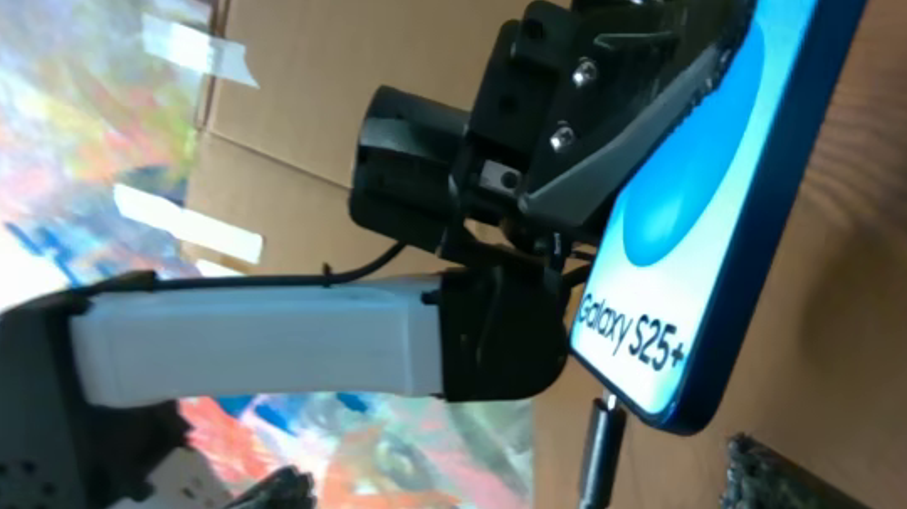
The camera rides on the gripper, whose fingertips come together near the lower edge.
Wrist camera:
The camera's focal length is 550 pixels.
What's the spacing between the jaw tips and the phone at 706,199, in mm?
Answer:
64
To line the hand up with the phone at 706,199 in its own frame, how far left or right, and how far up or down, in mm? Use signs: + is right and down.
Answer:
(37, -47)
